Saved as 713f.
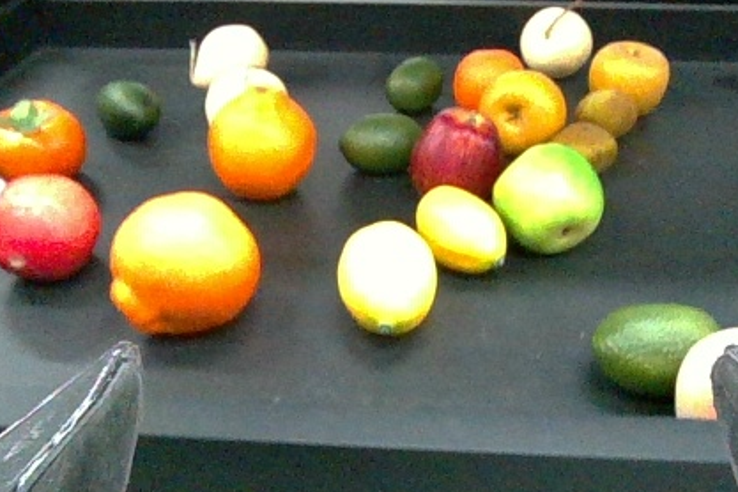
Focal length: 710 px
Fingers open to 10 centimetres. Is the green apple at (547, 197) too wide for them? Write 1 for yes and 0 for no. 0
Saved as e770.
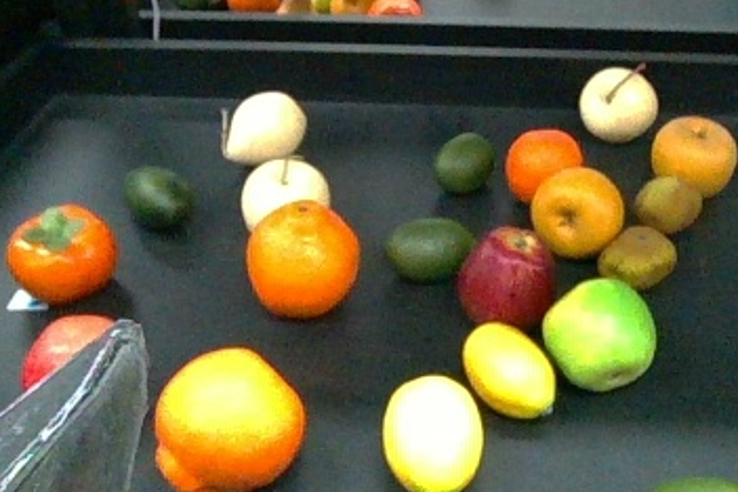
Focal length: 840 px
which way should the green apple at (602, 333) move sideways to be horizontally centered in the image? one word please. Left.
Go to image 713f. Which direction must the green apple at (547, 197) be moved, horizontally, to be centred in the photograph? Left.
